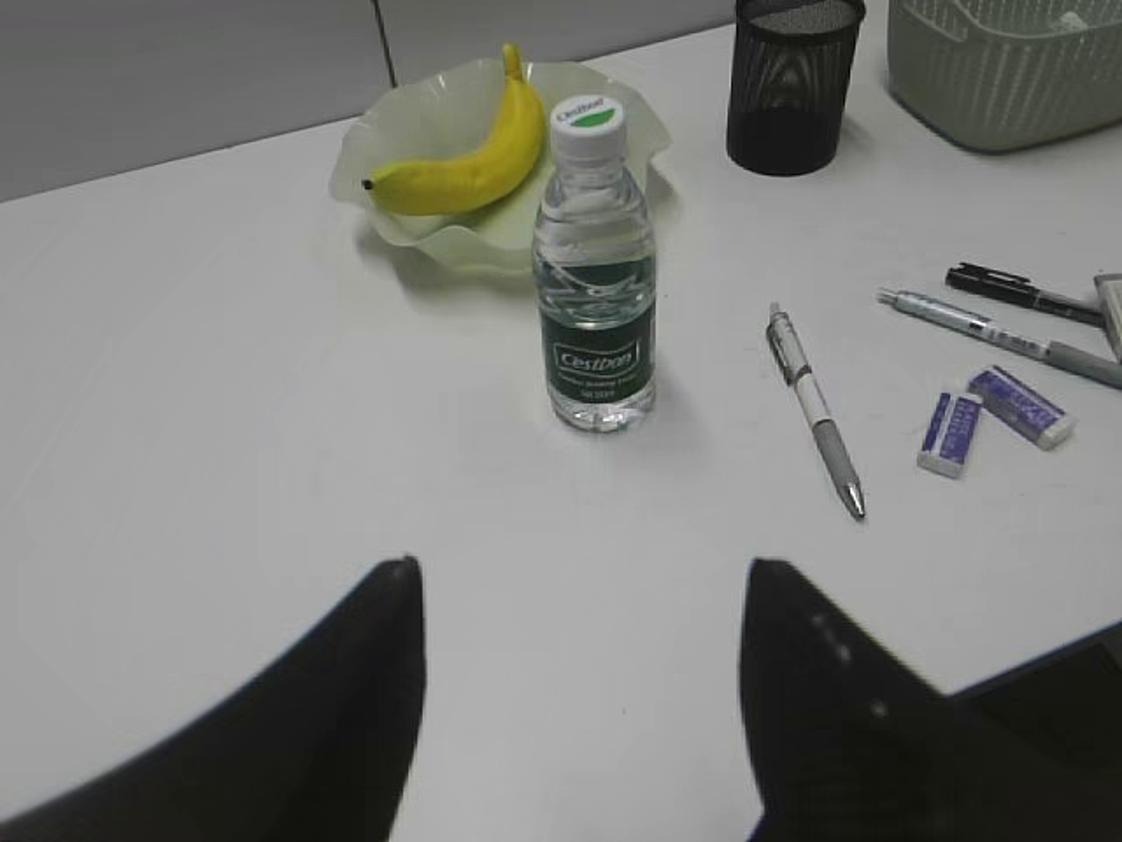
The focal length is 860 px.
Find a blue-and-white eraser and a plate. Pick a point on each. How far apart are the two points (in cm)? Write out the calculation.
Blue-and-white eraser: pixel (1022, 407), depth ~ 43.5 cm
Plate: pixel (442, 114), depth ~ 61.8 cm
Offset across the image ~ 37.7 cm
Depth offset = 61.8 - 43.5 = 18.3 cm
Total distance = sqrt(offset across the image**2 + depth offset**2) = sqrt(37.7**2 + 18.3**2) = 41.9 cm
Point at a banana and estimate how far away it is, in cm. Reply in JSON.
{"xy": [458, 185], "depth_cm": 54.7}
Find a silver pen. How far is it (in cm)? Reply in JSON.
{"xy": [781, 332], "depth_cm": 49.0}
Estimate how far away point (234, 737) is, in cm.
7.5
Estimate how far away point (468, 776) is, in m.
0.34
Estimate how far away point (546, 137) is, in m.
0.62
